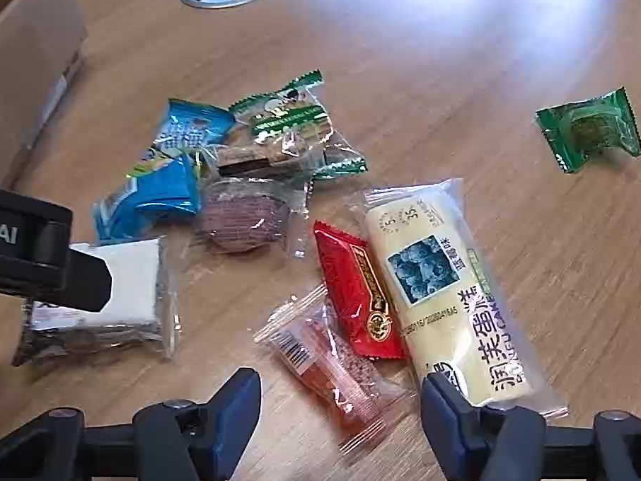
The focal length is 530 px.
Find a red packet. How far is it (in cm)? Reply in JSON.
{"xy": [359, 300], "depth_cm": 23.0}
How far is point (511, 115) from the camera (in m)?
0.337
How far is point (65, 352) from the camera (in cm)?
23.1
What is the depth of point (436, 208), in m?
0.253
